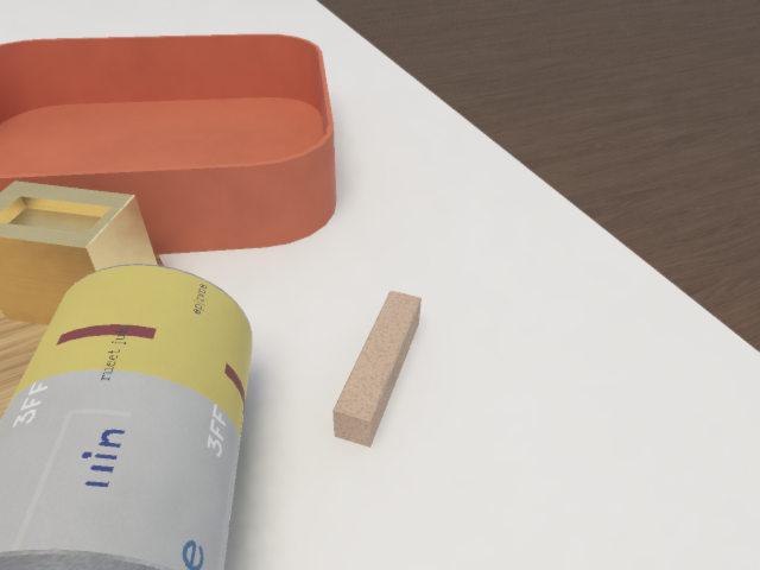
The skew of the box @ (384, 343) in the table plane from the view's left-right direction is 72°.
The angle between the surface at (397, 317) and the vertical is 90°.
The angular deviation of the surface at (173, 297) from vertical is 63°.
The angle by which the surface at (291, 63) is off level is 90°.
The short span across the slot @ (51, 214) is 21 mm.
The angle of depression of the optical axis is 42°.
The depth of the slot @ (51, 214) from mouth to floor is 7 mm.
